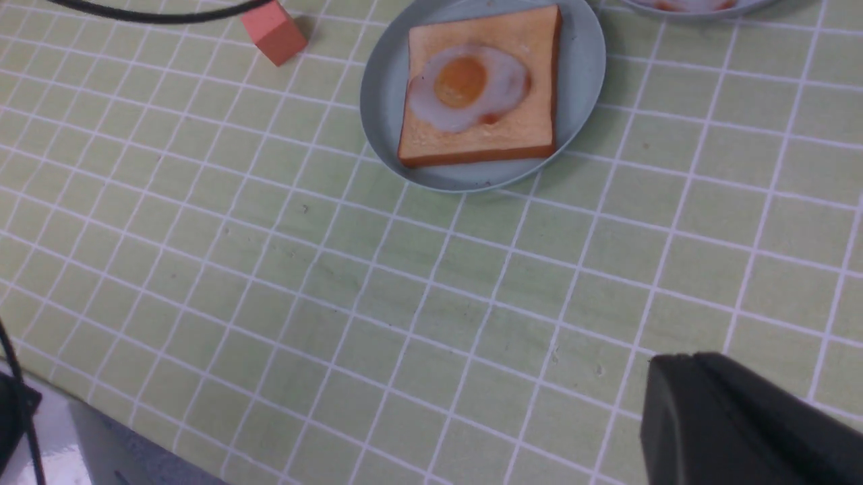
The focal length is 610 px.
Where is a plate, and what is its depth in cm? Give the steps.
Pixel: (472, 177)
Edge pixels: (361, 96), (598, 96)
Apparent span = 598 − 361 = 237 px
True span ≈ 18.1 cm
Distance from the camera = focal length × true span / apparent span = 610 × 18.1 / 237 = 46.6 cm
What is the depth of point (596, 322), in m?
0.387
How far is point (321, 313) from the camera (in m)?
0.451
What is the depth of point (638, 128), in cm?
41.8
